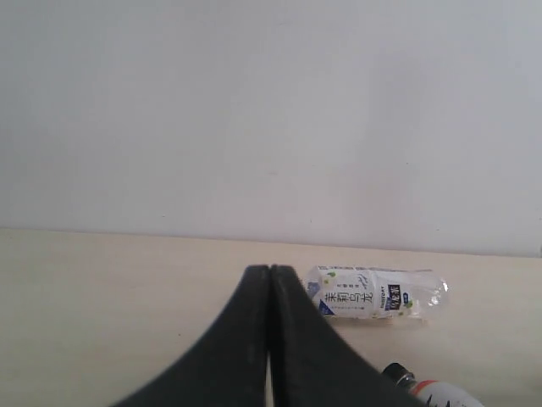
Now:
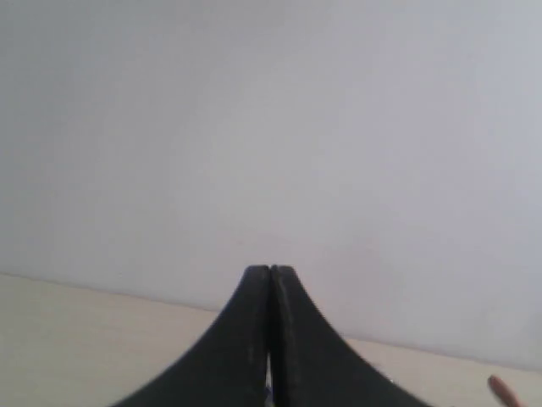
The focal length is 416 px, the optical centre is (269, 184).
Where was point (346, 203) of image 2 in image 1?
[376, 118]
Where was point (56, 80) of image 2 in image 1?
[57, 30]
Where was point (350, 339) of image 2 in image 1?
[393, 254]
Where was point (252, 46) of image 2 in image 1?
out of view
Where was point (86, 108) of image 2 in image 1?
[93, 55]
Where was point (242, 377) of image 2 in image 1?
on the gripper
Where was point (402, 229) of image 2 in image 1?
[438, 136]
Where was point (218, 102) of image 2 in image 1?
[226, 27]
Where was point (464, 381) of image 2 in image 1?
[514, 281]
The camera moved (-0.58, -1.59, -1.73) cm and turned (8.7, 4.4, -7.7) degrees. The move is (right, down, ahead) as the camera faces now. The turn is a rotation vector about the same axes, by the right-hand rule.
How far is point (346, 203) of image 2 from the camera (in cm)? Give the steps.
Same point in image 1: (376, 118)
Lens distortion: small
Corrected for the turn = (376, 118) rotated by (-8.7, -4.4, 7.7) degrees = (345, 194)
Parallax in y = 194 - 203 = -9 px, too small to triangulate
Depth by eye ≈ 71.9 cm
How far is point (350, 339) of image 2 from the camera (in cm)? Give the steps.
Same point in image 1: (393, 254)
Lens distortion: small
Corrected for the turn = (393, 254) rotated by (-8.7, -4.4, 7.7) degrees = (348, 333)
Parallax in y = 333 - 339 = -6 px, too small to triangulate
Depth by eye ≈ 75.9 cm
